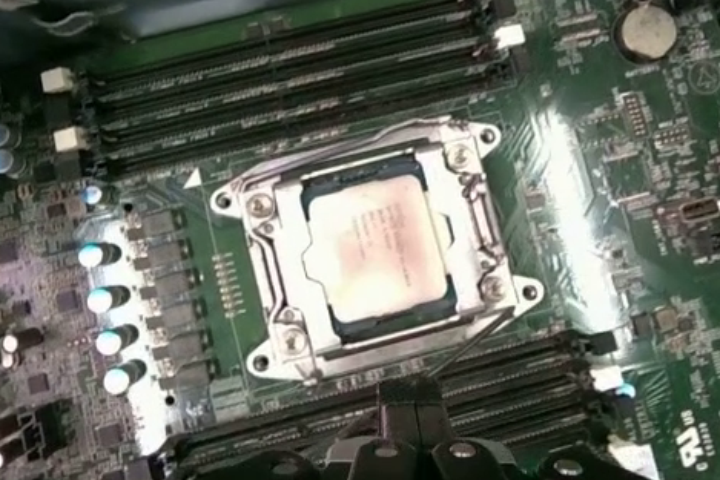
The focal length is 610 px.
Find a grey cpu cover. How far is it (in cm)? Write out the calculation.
Location: (289, 263)
Edges: (258, 282), (495, 215)
Apparent size = √((495 − 258)² + (282 − 215)²) = 246 px
True size ≈ 8.3 cm
Distance = focal length × true size / apparent size = 610 × 8.3 / 246 = 20.6 cm
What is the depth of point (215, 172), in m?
0.21
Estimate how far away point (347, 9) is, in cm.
21.8
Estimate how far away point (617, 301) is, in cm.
21.1
